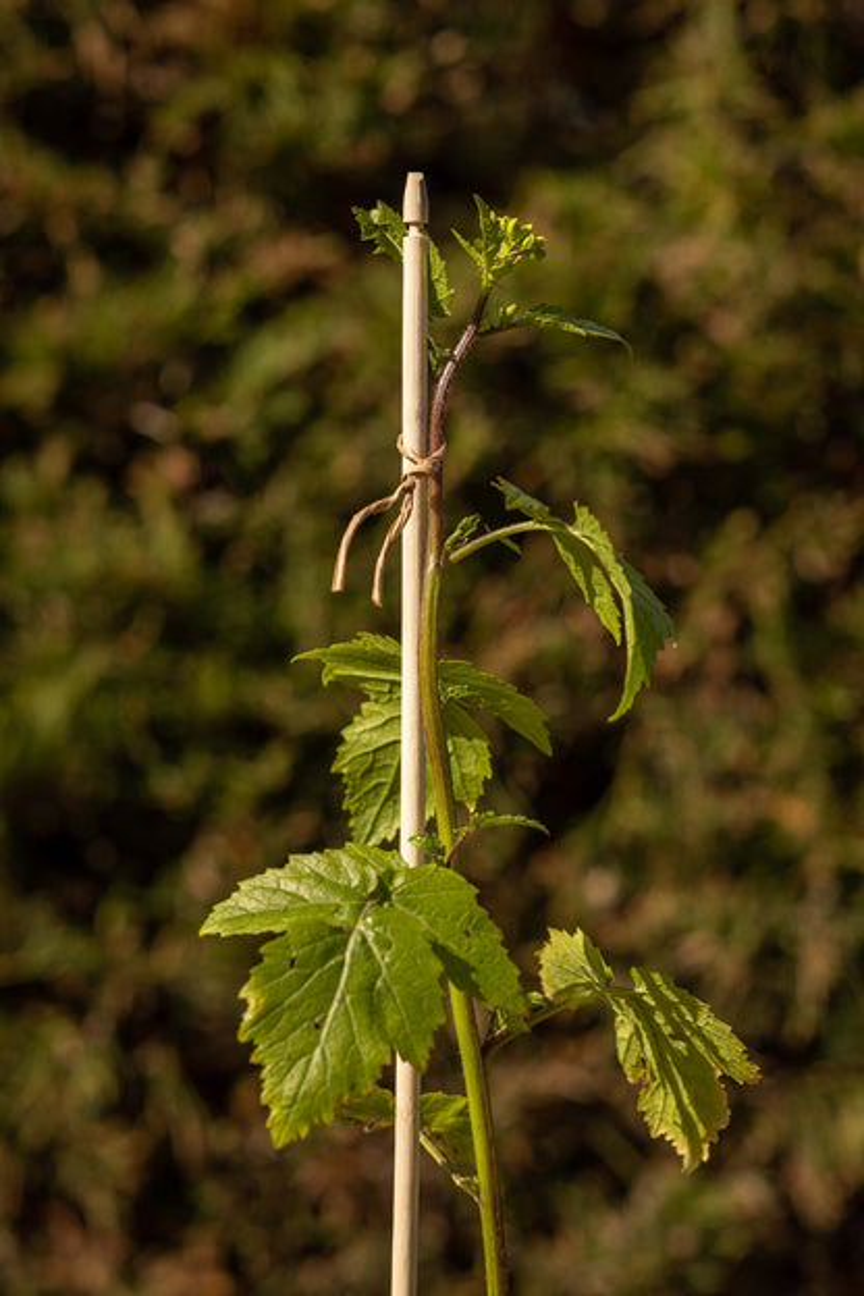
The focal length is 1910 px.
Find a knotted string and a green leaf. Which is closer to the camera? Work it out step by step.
Knotted string: at (395, 524), depth ~ 87.9 cm
Green leaf: at (354, 973), depth ~ 78.8 cm
Compare the depths: 78.8 < 87.9
Closer to the camera: green leaf
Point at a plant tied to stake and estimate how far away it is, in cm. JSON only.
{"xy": [435, 921], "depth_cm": 80.2}
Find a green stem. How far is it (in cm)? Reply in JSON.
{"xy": [457, 997], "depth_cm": 83.8}
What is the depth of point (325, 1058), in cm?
76.8
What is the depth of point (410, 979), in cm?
78.0
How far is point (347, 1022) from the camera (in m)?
0.775
